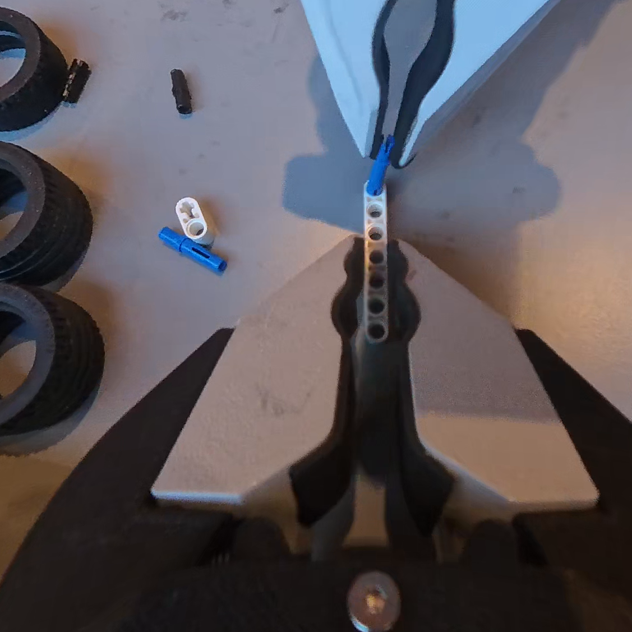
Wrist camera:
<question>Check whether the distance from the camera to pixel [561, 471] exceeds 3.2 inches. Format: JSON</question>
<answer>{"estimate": false}</answer>
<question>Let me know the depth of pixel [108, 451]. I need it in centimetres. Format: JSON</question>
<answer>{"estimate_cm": 7.8}</answer>
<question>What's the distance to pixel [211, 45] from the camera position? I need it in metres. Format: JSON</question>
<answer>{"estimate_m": 0.174}</answer>
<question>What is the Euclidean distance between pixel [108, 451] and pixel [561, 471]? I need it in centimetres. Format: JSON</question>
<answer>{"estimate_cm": 6.9}</answer>
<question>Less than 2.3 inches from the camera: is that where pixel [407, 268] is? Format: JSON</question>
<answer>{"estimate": false}</answer>
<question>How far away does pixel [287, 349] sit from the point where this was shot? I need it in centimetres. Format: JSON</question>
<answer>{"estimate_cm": 9.3}</answer>
